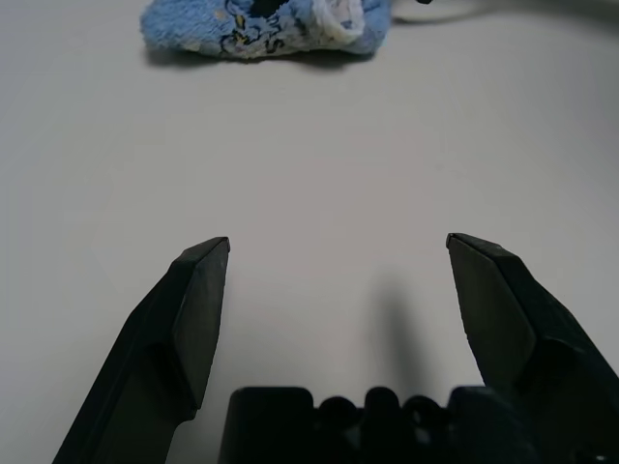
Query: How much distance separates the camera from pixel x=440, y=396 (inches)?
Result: Looks like 5.6 inches.
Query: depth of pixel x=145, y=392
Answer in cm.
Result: It's roughly 7.4 centimeters from the lens.
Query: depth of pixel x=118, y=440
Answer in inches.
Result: It's roughly 2.5 inches from the lens.
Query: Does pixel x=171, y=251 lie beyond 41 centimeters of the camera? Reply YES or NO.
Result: NO
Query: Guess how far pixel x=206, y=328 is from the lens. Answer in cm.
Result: I'd estimate 9.8 centimeters.
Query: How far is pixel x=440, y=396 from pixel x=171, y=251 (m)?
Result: Estimated: 0.127 meters.
